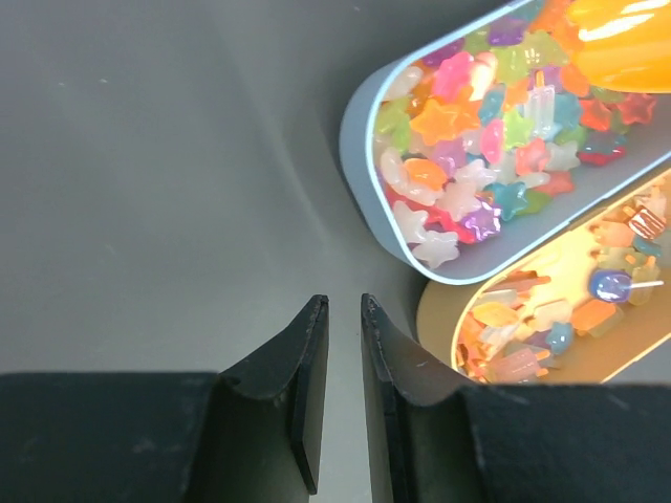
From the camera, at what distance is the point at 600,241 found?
0.254 metres

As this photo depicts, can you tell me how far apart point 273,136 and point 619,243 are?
0.732ft

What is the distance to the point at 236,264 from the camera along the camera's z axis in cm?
19.0

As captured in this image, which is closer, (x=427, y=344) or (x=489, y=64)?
(x=489, y=64)

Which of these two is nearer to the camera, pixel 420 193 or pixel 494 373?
pixel 420 193

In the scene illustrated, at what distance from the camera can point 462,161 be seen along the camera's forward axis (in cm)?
19.6

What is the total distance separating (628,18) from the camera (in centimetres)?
19.0

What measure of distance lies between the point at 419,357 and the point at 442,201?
0.383ft

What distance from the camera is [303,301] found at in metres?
0.205

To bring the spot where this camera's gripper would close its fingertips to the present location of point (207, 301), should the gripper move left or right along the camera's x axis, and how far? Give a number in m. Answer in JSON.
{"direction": "left", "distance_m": 0.063}

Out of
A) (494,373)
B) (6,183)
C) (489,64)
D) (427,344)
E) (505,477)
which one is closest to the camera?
(505,477)

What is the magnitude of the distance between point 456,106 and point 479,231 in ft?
0.195

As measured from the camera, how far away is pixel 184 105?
0.551 ft

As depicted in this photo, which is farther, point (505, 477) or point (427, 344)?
point (427, 344)

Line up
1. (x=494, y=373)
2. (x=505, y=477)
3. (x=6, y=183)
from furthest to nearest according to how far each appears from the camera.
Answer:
(x=494, y=373) → (x=6, y=183) → (x=505, y=477)

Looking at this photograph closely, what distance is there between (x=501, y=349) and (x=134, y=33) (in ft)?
0.801

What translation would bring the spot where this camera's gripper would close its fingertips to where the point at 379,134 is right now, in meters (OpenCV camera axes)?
(0.015, -0.069, 0.023)

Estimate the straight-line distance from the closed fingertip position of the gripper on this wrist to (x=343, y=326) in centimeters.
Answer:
7.0

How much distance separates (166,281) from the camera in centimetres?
18.2

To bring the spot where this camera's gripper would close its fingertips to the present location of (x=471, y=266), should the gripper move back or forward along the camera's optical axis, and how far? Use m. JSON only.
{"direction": "forward", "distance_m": 0.037}

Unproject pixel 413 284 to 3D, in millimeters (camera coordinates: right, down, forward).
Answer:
(40, 18, 225)

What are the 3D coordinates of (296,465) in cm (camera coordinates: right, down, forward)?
(-0.7, 3.5, 6.7)

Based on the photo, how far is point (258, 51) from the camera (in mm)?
172

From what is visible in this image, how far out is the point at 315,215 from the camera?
19.7 centimetres

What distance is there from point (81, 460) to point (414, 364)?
0.212ft

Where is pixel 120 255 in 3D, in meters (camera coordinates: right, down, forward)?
(-0.094, 0.001, 0.173)

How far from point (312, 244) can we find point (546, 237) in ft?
0.364
